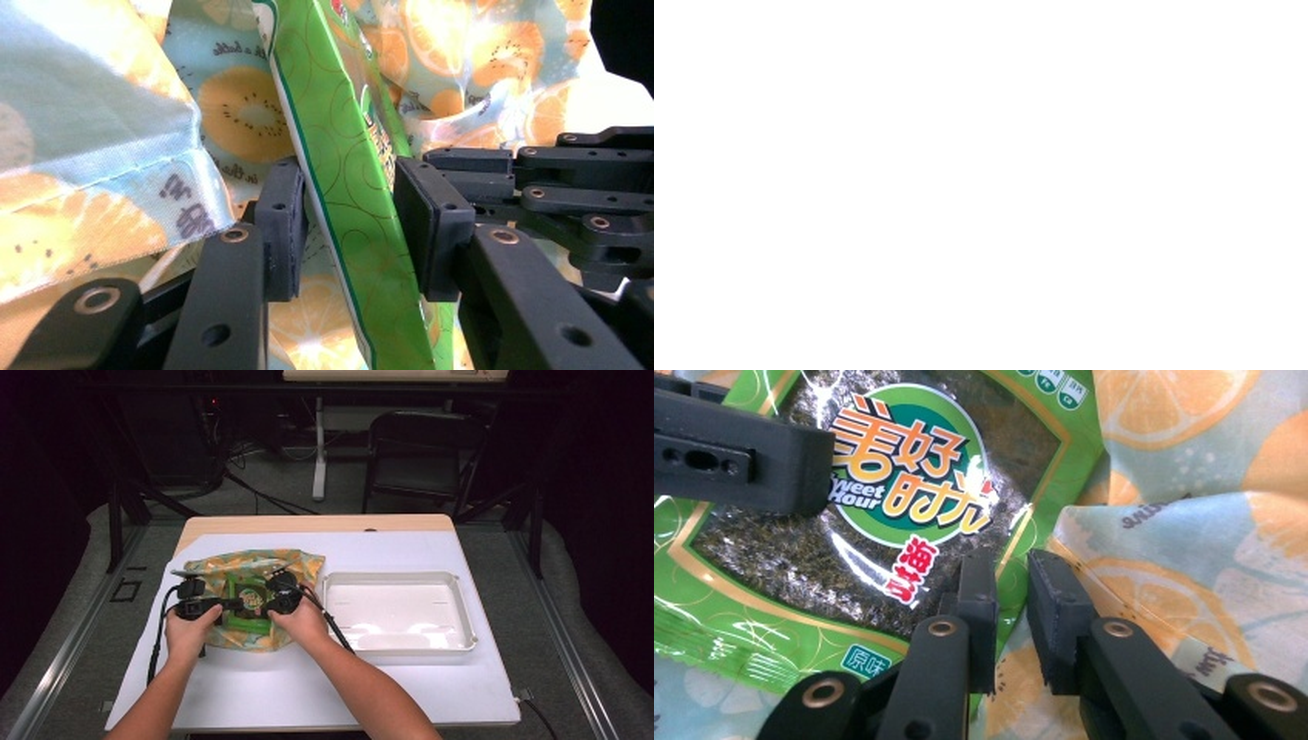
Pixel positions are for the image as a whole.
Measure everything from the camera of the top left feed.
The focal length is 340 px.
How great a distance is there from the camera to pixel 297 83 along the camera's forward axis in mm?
92

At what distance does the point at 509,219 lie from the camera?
5.42 inches

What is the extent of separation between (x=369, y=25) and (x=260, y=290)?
0.141m

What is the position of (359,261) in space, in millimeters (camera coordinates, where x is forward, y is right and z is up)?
(90, 9, -20)

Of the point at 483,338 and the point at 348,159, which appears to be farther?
the point at 348,159

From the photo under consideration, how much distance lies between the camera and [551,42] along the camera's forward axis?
167 mm

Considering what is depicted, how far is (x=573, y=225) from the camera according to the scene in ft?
0.379

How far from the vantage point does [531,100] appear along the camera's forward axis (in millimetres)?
176

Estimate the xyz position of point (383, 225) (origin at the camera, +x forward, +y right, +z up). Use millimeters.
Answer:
(87, 15, -11)

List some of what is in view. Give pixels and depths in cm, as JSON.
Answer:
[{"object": "packet", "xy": [348, 155], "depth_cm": 8.9}]

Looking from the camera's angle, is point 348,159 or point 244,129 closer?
point 348,159

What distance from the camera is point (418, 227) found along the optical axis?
83mm

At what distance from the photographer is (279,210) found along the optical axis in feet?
0.252

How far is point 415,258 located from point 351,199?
0.87 inches

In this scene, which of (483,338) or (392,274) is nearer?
(483,338)

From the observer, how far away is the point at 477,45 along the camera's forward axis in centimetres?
17.0

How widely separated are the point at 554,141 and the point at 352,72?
0.136 meters
